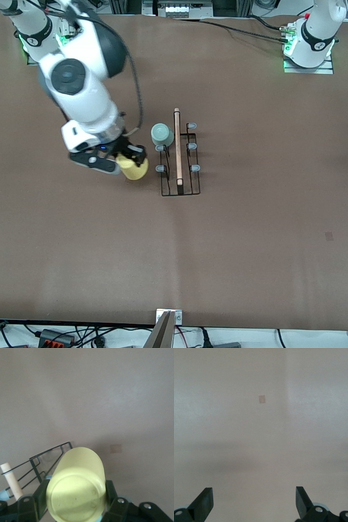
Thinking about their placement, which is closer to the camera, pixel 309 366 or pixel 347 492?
pixel 309 366

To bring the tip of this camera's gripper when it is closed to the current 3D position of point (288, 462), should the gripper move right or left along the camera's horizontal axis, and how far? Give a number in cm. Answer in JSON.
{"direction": "right", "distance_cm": 12.1}

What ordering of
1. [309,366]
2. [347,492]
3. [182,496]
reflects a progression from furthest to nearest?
1. [182,496]
2. [347,492]
3. [309,366]

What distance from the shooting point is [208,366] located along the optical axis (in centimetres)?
54.8

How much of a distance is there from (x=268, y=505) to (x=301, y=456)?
9.74 inches

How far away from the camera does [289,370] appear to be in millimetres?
532

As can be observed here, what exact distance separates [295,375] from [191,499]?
0.667m

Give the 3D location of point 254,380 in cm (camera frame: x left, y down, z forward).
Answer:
(2.6, -21.2, 54.3)

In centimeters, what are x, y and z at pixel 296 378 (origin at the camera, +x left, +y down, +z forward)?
(-13.3, -21.6, 53.3)

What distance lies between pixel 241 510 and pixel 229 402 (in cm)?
45.7

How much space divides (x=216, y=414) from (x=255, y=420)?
0.510 ft

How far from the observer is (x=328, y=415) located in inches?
21.22

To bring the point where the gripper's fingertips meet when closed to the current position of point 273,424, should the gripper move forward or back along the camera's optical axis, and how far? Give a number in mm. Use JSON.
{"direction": "forward", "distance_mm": 391}

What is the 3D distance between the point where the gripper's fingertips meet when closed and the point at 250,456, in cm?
41.1

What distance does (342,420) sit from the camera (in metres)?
0.538

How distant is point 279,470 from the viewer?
1.872ft

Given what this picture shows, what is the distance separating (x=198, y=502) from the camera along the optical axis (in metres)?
0.119

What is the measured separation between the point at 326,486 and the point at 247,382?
1.723 ft

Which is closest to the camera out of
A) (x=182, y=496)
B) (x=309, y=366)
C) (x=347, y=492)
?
(x=309, y=366)

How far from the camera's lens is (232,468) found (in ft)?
1.907

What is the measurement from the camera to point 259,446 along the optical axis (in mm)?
566

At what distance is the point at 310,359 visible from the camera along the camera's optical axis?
20.63 inches

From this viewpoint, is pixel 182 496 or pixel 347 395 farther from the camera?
pixel 182 496

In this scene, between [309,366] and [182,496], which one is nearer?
[309,366]

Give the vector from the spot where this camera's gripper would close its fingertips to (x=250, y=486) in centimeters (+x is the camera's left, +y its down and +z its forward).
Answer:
(3.6, 15.0, 42.0)

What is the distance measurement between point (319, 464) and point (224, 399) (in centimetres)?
46.0

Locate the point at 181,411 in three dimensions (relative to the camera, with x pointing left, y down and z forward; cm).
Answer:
(32.0, -9.4, 57.1)
